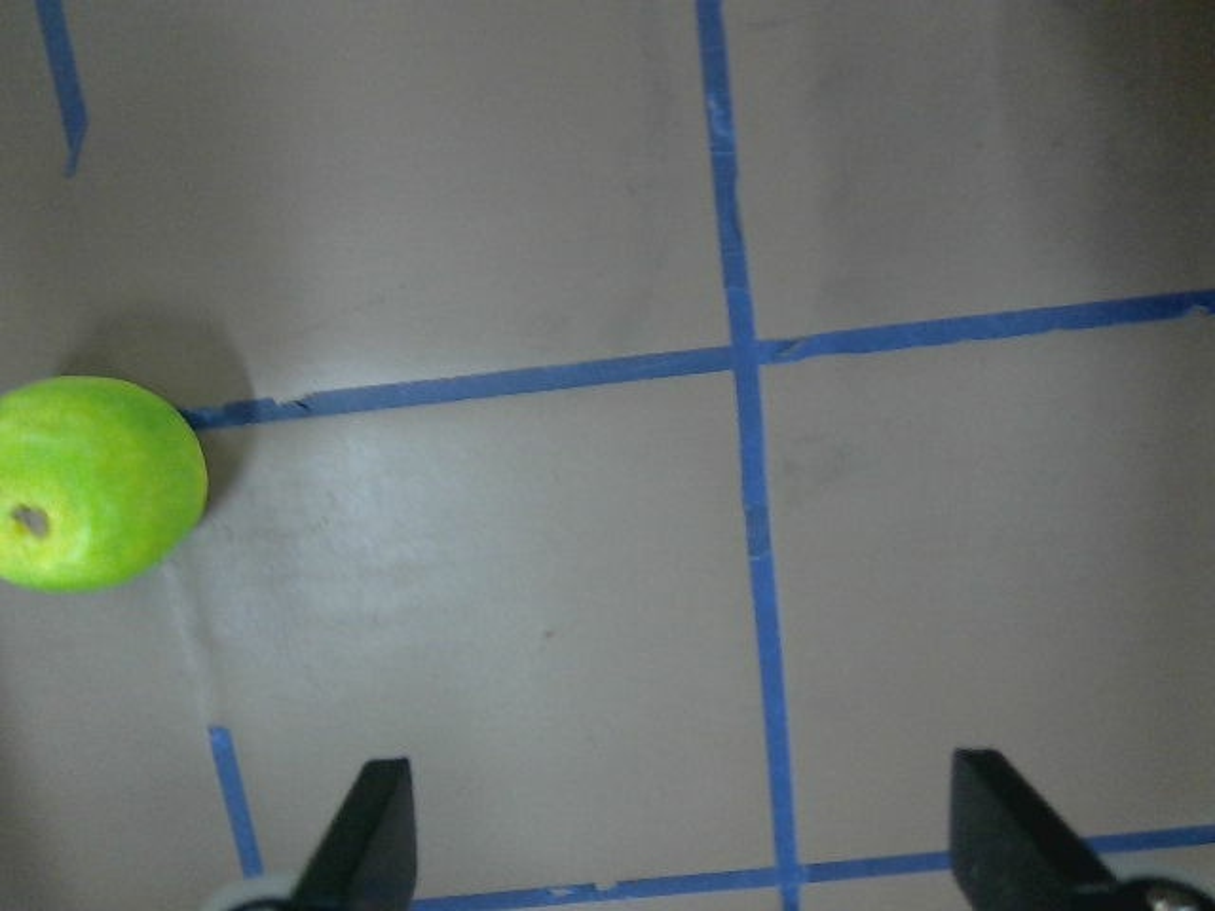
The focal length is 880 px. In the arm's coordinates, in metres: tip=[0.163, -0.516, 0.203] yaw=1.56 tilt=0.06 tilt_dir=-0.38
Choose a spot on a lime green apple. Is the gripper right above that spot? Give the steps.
Lime green apple: at (103, 473)
Spot straight below the gripper: (652, 509)
Offset right in the picture: about -0.192 m
Offset up in the picture: about 0.030 m
Picture right, in the arm's axes = (cos(yaw), sin(yaw)) = (cos(1.56), sin(1.56)) = (0.011, 1.000)
Picture up, in the arm's axes = (-sin(yaw), cos(yaw)) = (-1.000, 0.011)
Move = offset right * picture right + offset up * picture up = -0.192 * (0.011, 1.000) + 0.030 * (-1.000, 0.011) = (-0.032, -0.192) m
Goal = tip + move = (0.163, -0.516) + (-0.032, -0.192) = (0.131, -0.708) m
Length of the move = sqrt((-0.032)^2 + (-0.192)^2) = 0.195 m
Lined up (within 0.02 m)? 0.195 >= 0.02, so no
